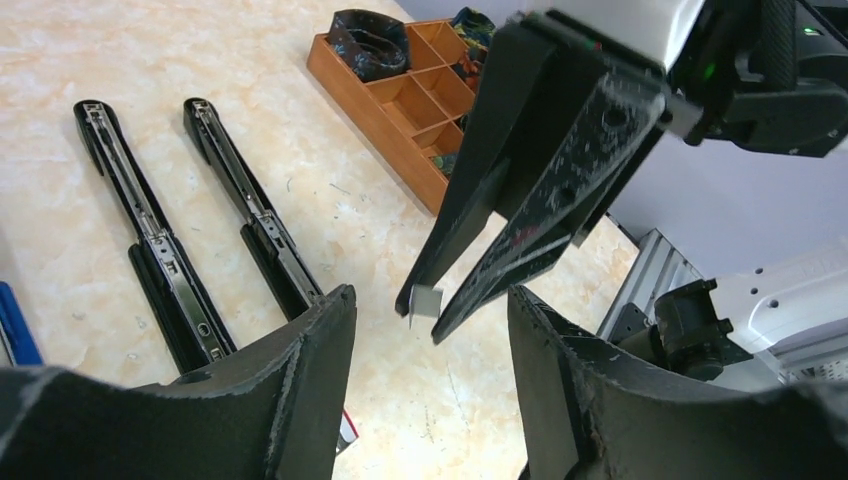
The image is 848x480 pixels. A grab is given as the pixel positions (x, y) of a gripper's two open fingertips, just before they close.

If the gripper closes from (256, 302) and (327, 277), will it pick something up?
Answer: No

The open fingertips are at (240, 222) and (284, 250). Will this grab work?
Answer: No

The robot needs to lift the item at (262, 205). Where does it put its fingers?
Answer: [[220, 215], [272, 198]]

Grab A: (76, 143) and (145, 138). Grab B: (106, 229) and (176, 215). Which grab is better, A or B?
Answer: B

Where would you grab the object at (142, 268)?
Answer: [[108, 239], [177, 222]]

